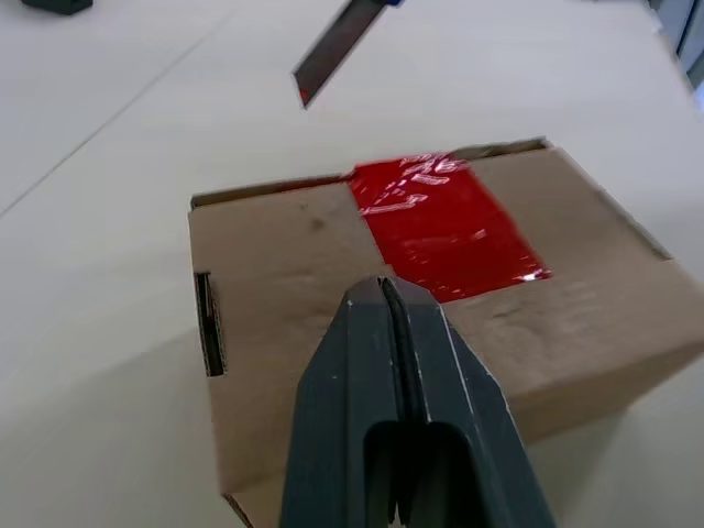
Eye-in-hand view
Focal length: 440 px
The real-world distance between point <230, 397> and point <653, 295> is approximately 11.4 centimetres.
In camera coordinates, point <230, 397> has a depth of 9.2 centimetres.
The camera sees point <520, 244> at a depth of 12.8 centimetres.
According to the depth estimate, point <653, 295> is 11.8 centimetres from the camera.
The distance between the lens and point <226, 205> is 13.2 centimetres.
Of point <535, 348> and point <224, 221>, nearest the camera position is point <535, 348>.
